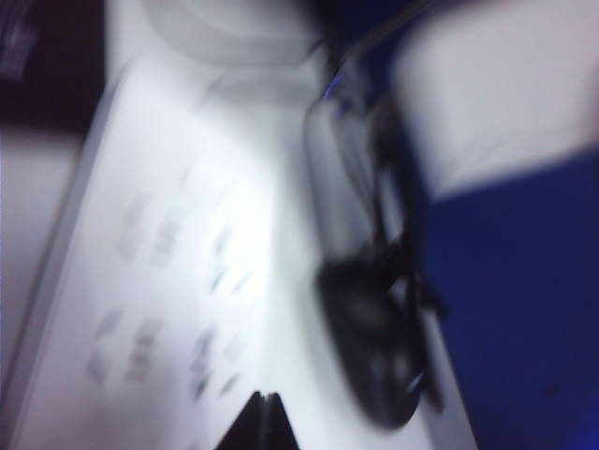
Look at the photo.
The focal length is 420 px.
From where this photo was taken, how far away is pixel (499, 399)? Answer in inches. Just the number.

16

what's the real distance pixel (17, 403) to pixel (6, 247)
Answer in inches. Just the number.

2

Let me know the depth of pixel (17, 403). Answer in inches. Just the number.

6

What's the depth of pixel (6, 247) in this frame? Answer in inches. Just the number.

6

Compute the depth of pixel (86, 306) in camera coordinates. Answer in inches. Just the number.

6

